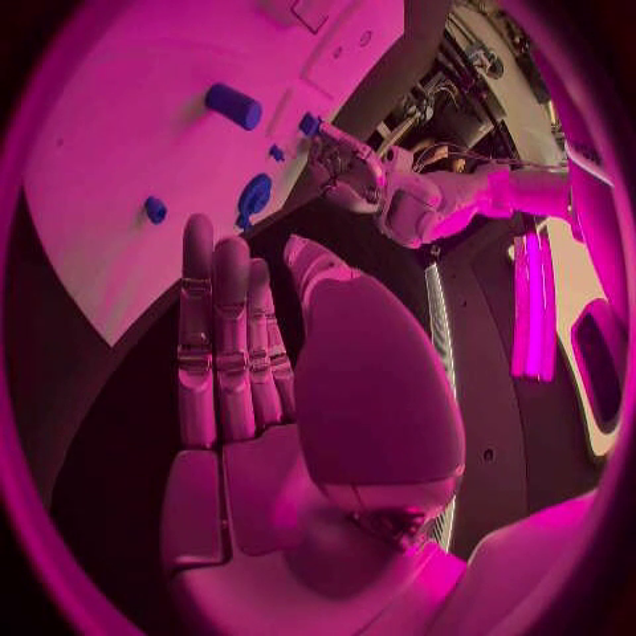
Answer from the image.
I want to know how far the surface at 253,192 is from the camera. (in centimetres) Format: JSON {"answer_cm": 21.9}
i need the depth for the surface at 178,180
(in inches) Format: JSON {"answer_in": 4.1}
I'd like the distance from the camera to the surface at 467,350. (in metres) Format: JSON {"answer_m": 1.388}
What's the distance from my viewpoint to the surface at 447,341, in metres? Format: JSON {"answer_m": 1.608}
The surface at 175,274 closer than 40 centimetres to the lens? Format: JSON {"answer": true}
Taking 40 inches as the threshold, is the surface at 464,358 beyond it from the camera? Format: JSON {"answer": true}
